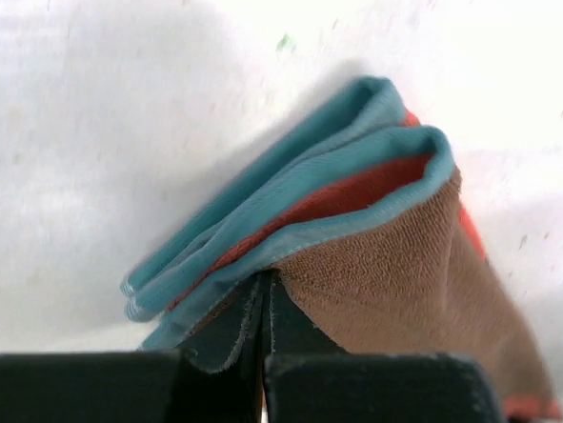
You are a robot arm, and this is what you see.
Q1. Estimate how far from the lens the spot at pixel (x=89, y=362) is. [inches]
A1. 1.3 in

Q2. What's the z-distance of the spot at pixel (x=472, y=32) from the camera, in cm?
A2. 13.6 cm

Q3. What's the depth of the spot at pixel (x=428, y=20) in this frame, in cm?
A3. 13.0 cm

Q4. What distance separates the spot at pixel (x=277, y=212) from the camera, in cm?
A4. 13.8 cm

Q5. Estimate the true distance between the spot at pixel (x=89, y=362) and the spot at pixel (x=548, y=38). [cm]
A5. 18.6 cm

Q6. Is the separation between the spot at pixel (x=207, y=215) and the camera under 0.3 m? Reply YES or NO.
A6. YES

